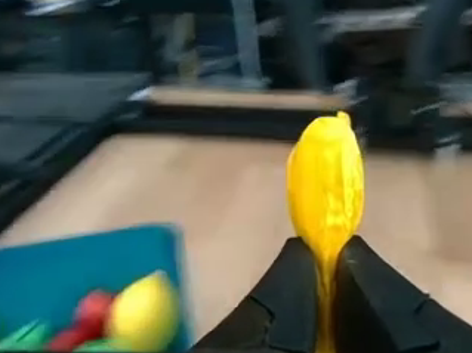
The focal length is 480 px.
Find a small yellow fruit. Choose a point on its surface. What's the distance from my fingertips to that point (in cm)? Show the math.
Where the fingertips would meet: pixel (322, 259), depth ≈ 11.0 cm
Small yellow fruit: pixel (144, 319), depth ≈ 28.5 cm
Ahead = object depth − fingertip depth = 28.5 − 11.0 = 17.5 cm
Right of the fingertips ≈ -9.0 cm
Down from the fingertips ≈ 6.7 cm
Total distance = √(ahead² + right² + down²) = √(17.5² + (-9.0)² + 6.7²) = 20.8 cm
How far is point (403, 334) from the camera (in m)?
0.06
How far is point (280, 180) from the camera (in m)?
0.50
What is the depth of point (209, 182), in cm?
50.3
